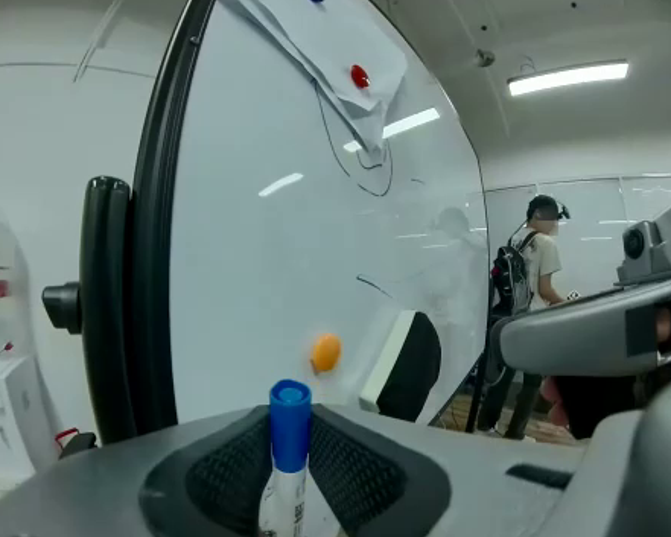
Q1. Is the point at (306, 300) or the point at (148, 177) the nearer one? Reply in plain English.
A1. The point at (148, 177) is closer to the camera.

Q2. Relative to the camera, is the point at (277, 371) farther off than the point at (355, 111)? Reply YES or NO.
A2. NO

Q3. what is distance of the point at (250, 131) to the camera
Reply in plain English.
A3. About 13.2 centimeters.

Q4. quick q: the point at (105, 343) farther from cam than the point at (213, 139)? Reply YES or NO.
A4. NO

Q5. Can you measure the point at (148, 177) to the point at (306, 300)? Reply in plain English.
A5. That's roughly 12.3 centimeters.

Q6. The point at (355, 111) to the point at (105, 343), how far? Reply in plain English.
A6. About 27.3 centimeters apart.

